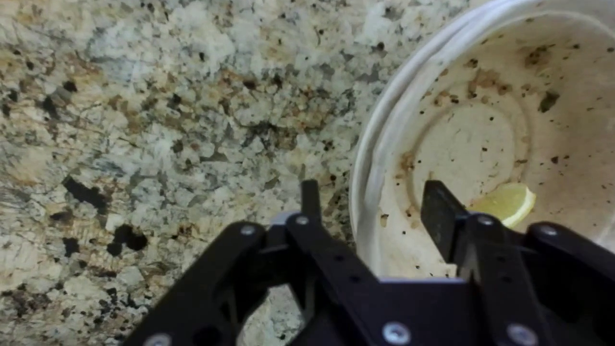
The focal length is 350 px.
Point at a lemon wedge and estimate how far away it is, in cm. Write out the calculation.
Pixel: (509, 201)
Edges: (494, 189), (516, 224)
Apparent size = sqrt((516 - 494)^2 + (224 - 189)^2) = 41 px
True size ≈ 2.7 cm
Depth = focal length * true size / apparent size = 350 * 2.7 / 41 = 23.0 cm
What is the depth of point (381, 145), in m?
0.154
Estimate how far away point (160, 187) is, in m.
0.238
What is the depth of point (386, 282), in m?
0.096
